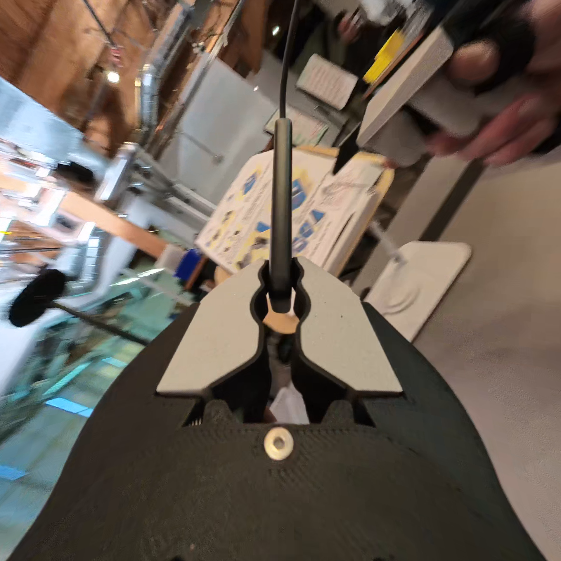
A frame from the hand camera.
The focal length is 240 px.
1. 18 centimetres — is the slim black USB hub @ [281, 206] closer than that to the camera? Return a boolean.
true
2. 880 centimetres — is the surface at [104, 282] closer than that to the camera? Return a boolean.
true
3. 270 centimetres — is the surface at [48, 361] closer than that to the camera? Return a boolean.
false
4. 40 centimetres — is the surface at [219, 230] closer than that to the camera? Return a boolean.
false
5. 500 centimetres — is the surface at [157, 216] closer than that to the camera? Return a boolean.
true
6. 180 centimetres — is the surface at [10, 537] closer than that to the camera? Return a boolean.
false
